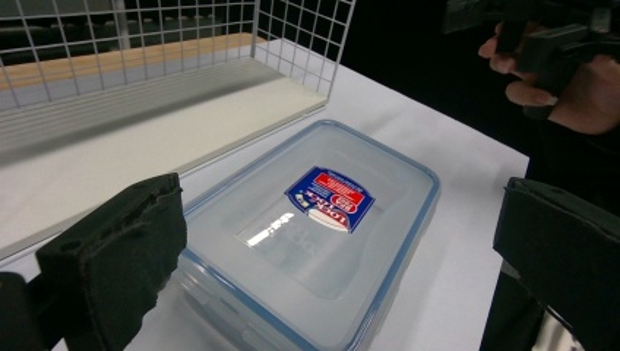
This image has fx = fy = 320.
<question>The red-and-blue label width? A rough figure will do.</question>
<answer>5 centimetres.</answer>
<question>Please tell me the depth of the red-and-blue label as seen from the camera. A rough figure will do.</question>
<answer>22 centimetres.</answer>
